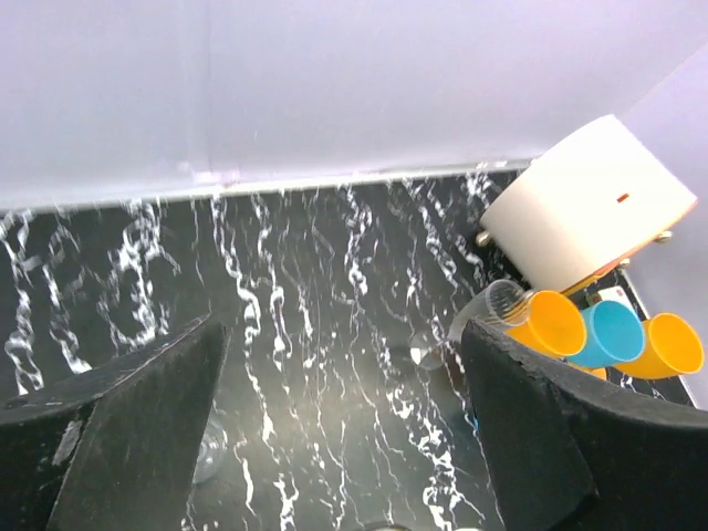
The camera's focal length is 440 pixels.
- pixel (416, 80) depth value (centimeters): 62
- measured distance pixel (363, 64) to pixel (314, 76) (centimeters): 7
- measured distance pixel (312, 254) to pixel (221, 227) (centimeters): 14
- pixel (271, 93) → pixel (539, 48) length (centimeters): 40
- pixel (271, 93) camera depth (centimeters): 57
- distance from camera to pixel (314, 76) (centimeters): 56
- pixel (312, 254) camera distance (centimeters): 67
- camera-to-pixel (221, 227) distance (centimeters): 65
